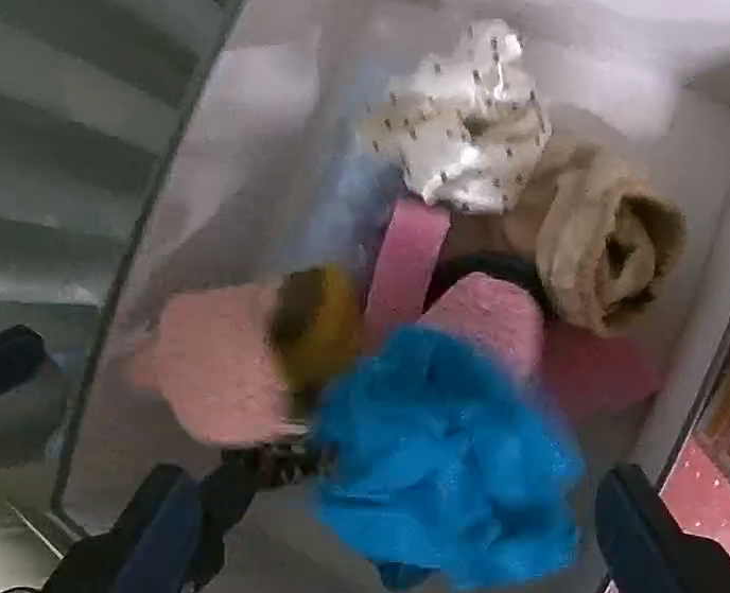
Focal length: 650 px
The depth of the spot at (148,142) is 77 centimetres.
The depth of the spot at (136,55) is 67 centimetres.
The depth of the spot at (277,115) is 31 centimetres.
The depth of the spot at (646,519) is 9 centimetres.
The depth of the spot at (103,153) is 70 centimetres.
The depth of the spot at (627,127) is 26 centimetres.
